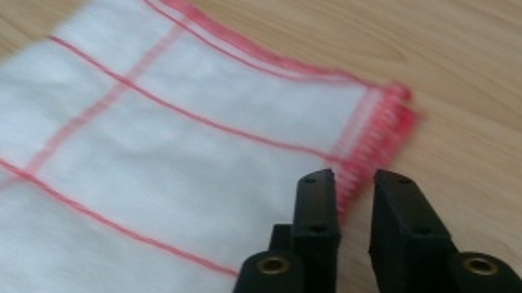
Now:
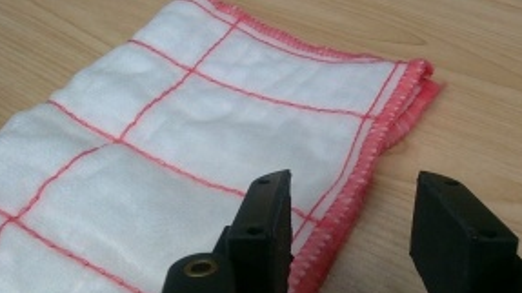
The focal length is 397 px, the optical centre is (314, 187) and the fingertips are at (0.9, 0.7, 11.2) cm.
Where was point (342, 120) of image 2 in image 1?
[303, 160]
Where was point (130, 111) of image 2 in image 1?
[41, 136]
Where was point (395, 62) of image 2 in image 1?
[368, 86]
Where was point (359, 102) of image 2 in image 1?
[324, 137]
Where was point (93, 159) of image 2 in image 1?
out of view
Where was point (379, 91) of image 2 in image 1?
[347, 124]
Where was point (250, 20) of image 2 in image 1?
[201, 19]
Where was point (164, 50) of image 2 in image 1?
[92, 53]
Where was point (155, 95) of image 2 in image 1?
[76, 115]
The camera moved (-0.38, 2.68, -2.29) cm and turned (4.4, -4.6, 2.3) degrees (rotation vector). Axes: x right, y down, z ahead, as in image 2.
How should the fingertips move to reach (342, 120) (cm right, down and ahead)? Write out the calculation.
Same point in image 1: (303, 160)
Lens distortion: small
Without the rotation = (303, 160) rotated by (-4.4, 4.6, -2.3) degrees = (334, 190)
Parallax in y = 190 - 120 = 70 px
Pixels from centre = 190 - 187 = 3 px
Depth = (focal length * move down - pixels from centre * move ahead) / parallax = (397 * 2.68 - 3 * (-2.29)) / 70 = (1063.96 - (-6.87)) / 70 = 1070.83 / 70 = 15.3 cm
Right of the camera = (x - centre x) * depth / focal length = (342 - 314) * 15.3 / 397 = 1.1 cm
Down from the camera = (y - centre y) * depth / focal length = (120 - 187) * 15.3 / 397 = -2.6 cm
Offset = (right, down, depth) - fingertips = (1.1, -2.6, 15.3) - (0.9, 0.7, 11.2) = (0.2, -3.3, 4.1) cm
Is that point where the fingertips would close? no
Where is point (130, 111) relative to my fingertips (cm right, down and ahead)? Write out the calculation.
Same point in image 1: (41, 136)
Lens distortion: small
Without the rotation = (41, 136) rotated by (-4.4, 4.6, -2.3) degrees = (86, 178)
Parallax in y = 178 - 111 = 67 px
Pixels from centre = 178 - 187 = -9 px
Depth = (focal length * move down - pixels from centre * move ahead) / parallax = (397 * 2.68 - (-9) * (-2.29)) / 67 = (1063.96 - 20.61) / 67 = 1043.35 / 67 = 15.6 cm
Right of the camera = (x - centre x) * depth / focal length = (130 - 314) * 15.6 / 397 = -7.2 cm
Down from the camera = (y - centre y) * depth / focal length = (111 - 187) * 15.6 / 397 = -3.0 cm
Offset = (right, down, depth) - fingertips = (-7.2, -3.0, 15.6) - (0.9, 0.7, 11.2) = (-8.1, -3.7, 4.4) cm
Is that point where the fingertips would close? no
